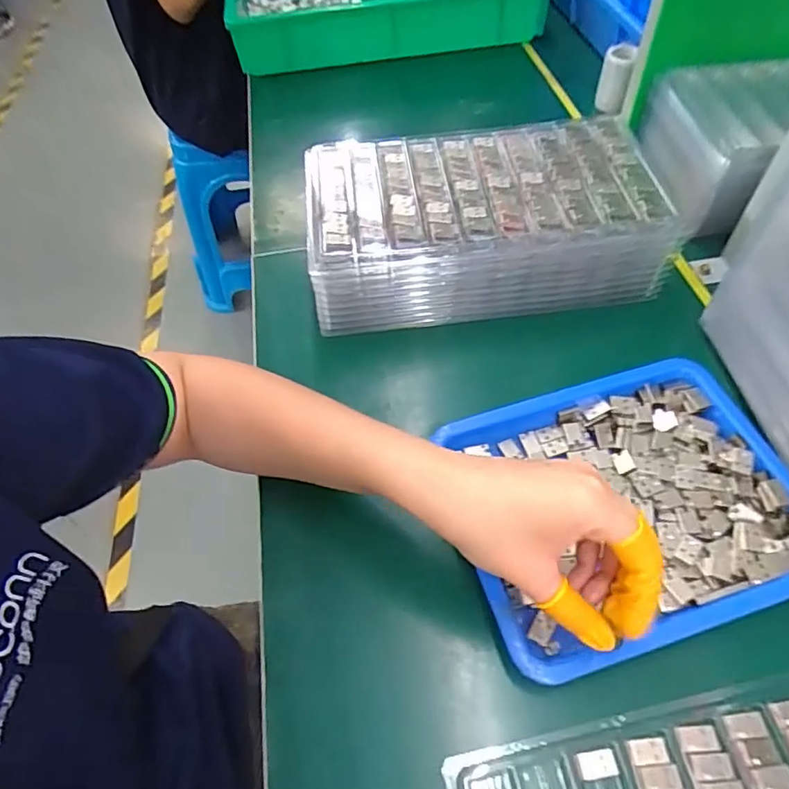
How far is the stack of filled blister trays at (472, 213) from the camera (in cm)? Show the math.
Edges: (307, 255), (680, 218)
Actual size ~ 33.8 cm
Apparent size = sqrt((680 - 307)**2 + (255 - 218)**2) = 375 px
Focal length ~ 560 px
Distance = focal length * actual size / apparent size = 560 * 33.8 / 375 = 50.5 cm
